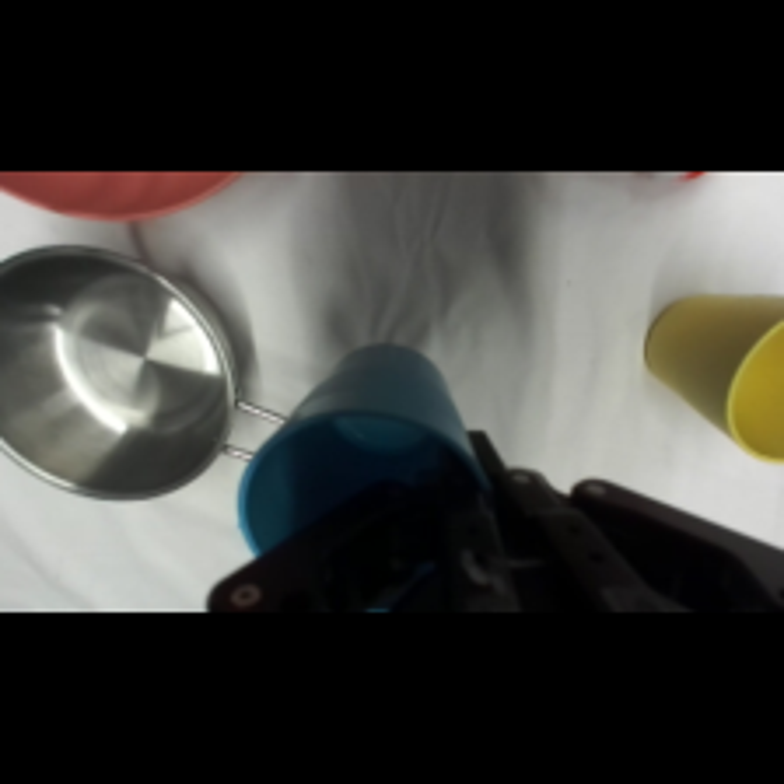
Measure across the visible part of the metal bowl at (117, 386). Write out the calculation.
Physical size ~ 13.0 cm
Edge pixels: (140, 267), (140, 498)
Apparent size = 498 - 267 = 231 px
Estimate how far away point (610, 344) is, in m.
0.267
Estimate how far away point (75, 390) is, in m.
0.259
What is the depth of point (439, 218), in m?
0.238
